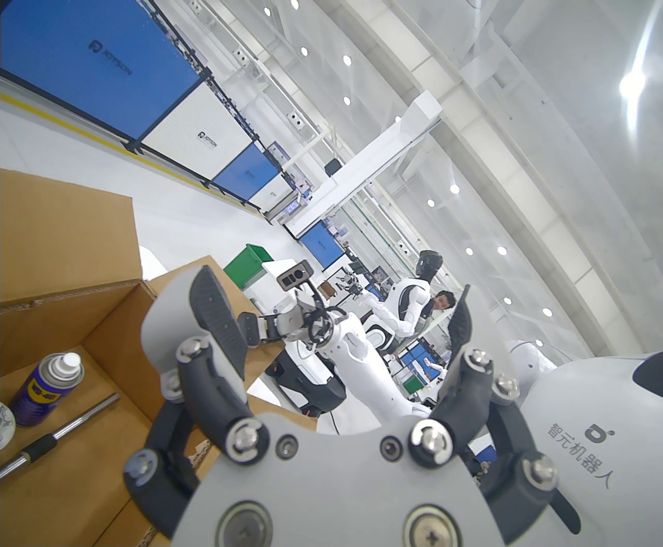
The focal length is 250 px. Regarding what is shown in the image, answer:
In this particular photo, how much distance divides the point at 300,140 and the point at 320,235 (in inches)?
96.78

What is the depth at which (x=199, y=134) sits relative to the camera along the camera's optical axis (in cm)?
280.1

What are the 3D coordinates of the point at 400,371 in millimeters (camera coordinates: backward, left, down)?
(-6039, -1523, 2397)

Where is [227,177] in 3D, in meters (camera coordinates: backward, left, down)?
(-3.833, 1.735, -1.504)

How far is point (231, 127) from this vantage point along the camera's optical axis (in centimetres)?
301.5

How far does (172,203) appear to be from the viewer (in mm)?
2465

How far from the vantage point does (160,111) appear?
2.251 meters

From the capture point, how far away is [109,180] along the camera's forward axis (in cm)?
180.0

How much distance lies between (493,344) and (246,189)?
197.18 inches

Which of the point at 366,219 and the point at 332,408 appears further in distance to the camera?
the point at 366,219

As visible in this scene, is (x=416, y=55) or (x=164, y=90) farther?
(x=416, y=55)

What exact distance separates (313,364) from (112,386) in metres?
1.610

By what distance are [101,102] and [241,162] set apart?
1969 millimetres

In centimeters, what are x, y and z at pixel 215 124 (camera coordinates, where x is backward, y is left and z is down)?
(-282.3, 144.5, -174.9)

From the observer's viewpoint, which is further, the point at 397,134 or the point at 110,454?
the point at 397,134

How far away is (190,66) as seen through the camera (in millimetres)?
2059

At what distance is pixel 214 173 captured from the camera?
141.87 inches

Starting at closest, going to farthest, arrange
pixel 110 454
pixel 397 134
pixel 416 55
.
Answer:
pixel 110 454
pixel 416 55
pixel 397 134

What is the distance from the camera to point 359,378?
20.10 inches

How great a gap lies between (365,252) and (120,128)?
19.573 feet

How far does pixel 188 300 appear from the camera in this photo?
0.081 m

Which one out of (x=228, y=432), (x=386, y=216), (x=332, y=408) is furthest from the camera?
(x=386, y=216)

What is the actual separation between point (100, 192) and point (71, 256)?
0.091m
